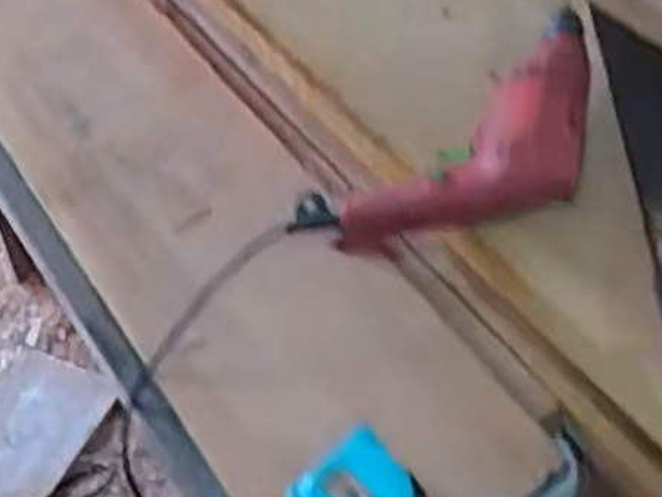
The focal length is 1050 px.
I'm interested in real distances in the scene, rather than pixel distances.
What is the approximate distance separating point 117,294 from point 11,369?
73.5 centimetres

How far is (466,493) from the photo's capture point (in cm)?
72.6

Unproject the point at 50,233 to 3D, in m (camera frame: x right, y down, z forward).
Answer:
(-0.256, -0.013, 0.953)

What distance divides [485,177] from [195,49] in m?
0.408

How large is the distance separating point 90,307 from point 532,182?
38.7cm

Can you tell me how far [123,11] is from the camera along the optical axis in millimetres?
1112

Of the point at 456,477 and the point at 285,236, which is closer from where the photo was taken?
the point at 456,477

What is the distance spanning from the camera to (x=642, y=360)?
762mm

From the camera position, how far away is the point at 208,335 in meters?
0.822

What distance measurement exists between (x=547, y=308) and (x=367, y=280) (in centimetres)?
13.8

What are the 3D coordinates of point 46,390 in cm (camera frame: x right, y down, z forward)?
(-40.1, 19.9, 146.9)

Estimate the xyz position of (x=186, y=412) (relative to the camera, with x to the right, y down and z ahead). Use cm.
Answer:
(-11.0, 12.5, 79.9)

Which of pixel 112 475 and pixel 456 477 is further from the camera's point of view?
pixel 112 475

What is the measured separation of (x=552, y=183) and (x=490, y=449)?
0.194 meters

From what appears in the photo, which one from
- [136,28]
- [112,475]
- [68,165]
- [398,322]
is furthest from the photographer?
[112,475]

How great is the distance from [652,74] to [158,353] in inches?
18.22

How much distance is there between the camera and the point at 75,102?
1035 millimetres

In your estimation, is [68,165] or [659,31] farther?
[68,165]

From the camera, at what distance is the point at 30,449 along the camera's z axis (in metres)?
1.426

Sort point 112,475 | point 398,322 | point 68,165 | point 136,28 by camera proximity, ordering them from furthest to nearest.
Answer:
point 112,475, point 136,28, point 68,165, point 398,322

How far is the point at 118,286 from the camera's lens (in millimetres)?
872

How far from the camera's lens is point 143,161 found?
3.245 ft

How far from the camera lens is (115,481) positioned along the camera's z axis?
4.441 feet
